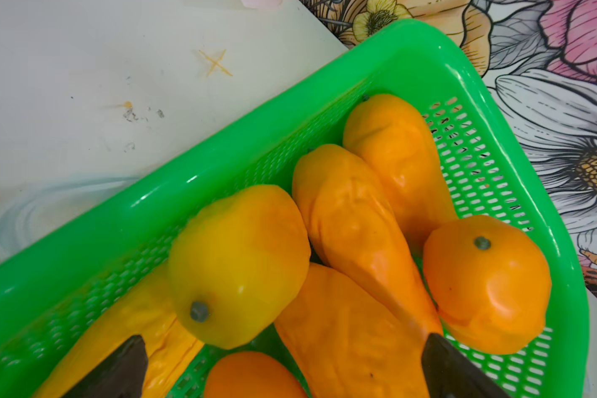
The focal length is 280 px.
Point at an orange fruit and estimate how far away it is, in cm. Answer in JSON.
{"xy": [351, 366], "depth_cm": 13.0}
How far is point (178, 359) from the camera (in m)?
0.12
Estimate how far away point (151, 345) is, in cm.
12.0
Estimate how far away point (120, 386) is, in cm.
8.2
